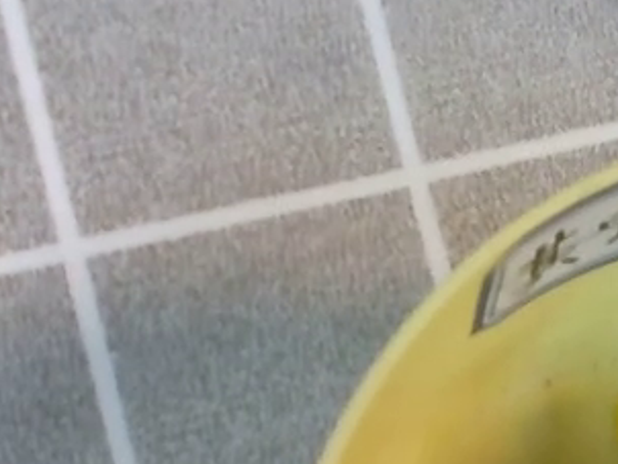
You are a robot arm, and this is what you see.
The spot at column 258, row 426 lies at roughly 0.182m from the camera.
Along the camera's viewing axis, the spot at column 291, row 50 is 0.196m out.
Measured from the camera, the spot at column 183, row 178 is 0.190m away.
